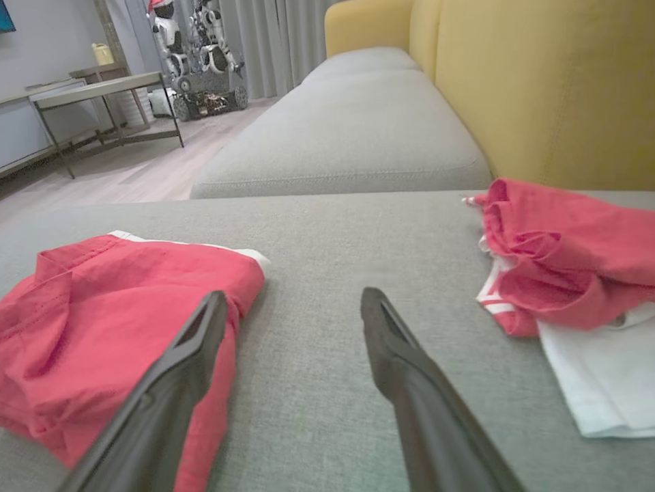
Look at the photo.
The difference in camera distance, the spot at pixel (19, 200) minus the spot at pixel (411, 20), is -1.9 feet.
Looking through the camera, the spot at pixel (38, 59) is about 7.5 feet away.
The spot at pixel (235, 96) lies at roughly 10.4 feet from the camera.
